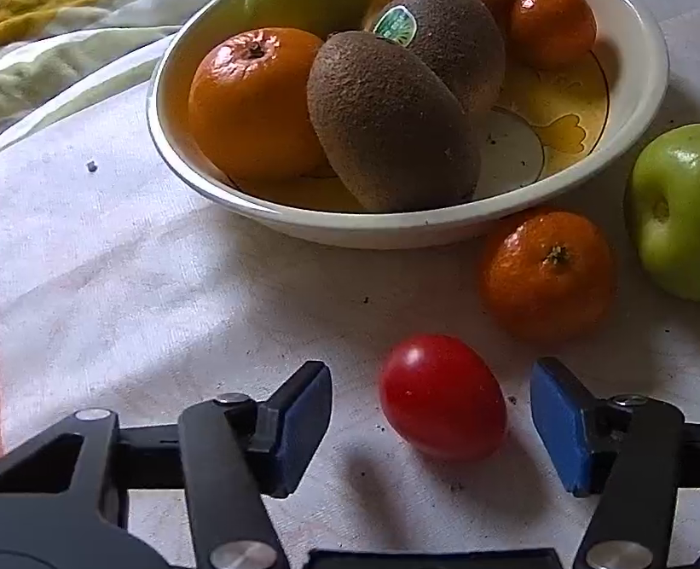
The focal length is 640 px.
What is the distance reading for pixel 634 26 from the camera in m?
0.221

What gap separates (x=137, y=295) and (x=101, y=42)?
23.42 inches

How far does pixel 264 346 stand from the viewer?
198mm

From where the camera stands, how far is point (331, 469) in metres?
0.170

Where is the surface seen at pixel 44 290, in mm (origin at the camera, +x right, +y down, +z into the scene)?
(-120, 4, 228)

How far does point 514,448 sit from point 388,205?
0.077m

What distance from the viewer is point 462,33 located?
0.208 metres

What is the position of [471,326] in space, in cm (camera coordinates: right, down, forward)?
(3.6, 1.3, 19.0)

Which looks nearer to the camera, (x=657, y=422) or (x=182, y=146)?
(x=657, y=422)

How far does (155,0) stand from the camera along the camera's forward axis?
0.709m

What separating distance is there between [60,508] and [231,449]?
3.0cm

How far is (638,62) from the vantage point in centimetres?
21.4

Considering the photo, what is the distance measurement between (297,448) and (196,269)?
116 mm

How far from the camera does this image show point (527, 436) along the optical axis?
0.543 feet

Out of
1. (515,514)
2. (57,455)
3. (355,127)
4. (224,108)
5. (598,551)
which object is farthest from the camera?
(224,108)

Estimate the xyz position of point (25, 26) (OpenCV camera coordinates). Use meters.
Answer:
(-0.463, -0.342, 0.749)

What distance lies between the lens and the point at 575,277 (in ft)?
0.526

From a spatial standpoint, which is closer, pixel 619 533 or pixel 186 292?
pixel 619 533

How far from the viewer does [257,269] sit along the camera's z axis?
0.217 meters

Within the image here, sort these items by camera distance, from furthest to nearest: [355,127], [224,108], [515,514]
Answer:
1. [224,108]
2. [355,127]
3. [515,514]

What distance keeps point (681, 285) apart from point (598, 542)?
120 mm

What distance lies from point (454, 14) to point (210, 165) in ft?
0.335

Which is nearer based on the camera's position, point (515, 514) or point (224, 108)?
point (515, 514)
